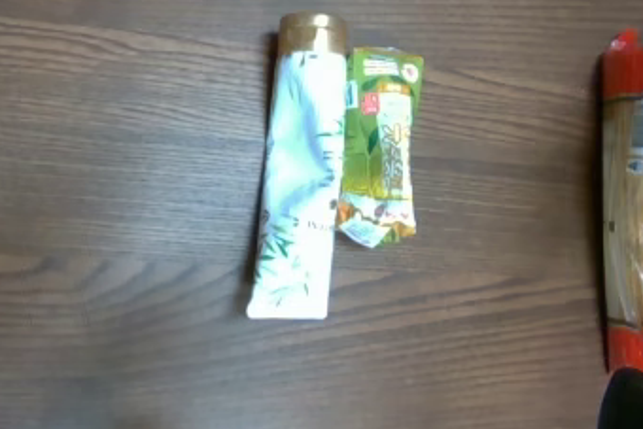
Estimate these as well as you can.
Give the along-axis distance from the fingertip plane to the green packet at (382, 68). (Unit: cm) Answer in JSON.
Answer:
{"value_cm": 35.4}
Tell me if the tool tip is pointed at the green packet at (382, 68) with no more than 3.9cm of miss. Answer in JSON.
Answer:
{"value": false}
